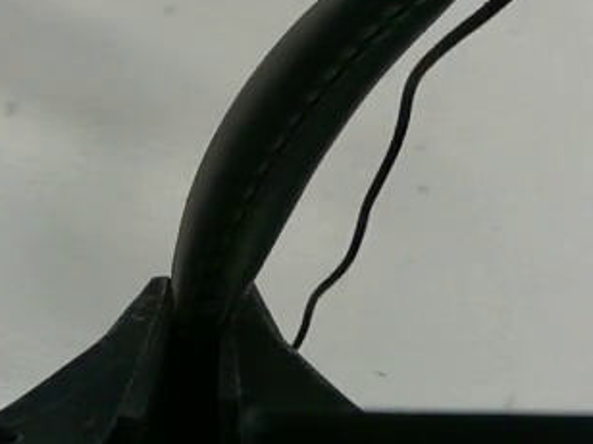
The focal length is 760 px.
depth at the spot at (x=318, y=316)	45.0 centimetres
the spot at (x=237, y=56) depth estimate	40.0 centimetres
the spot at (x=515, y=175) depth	51.5 centimetres
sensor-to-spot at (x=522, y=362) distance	54.2 centimetres
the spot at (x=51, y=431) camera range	7.4 centimetres
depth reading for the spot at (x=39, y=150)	35.3 centimetres
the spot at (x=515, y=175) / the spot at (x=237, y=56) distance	21.8 centimetres
